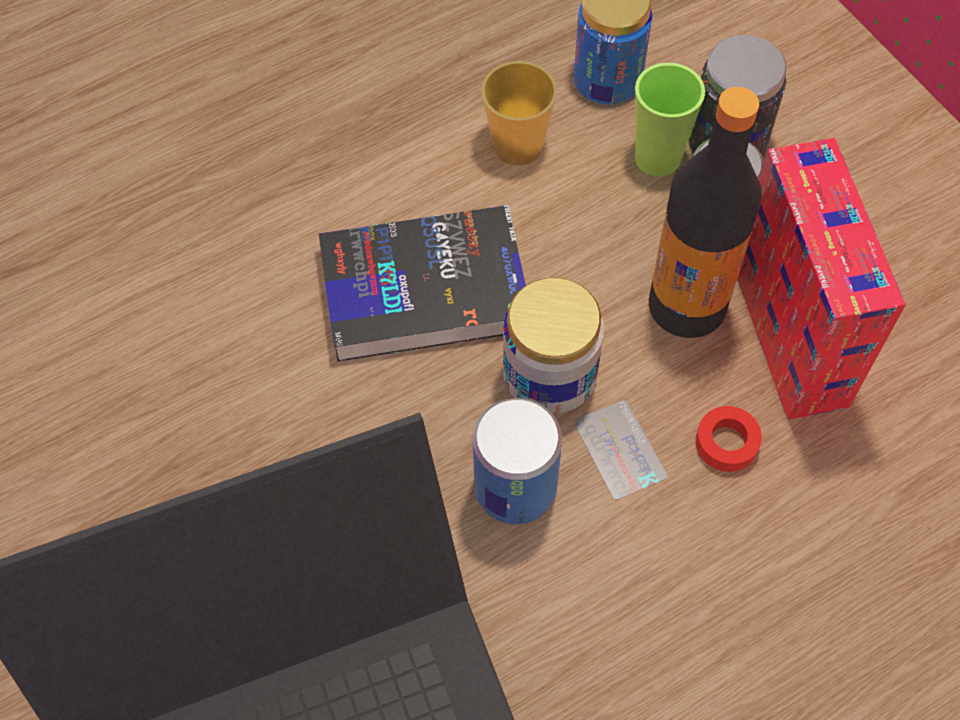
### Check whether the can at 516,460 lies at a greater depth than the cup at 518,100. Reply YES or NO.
NO

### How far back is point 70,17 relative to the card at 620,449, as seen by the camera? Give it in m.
Along the optical axis, point 70,17 lies beyond the card at 620,449 by 1.48 m.

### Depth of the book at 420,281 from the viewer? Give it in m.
The z-distance from the camera to the book at 420,281 is 1.23 m.

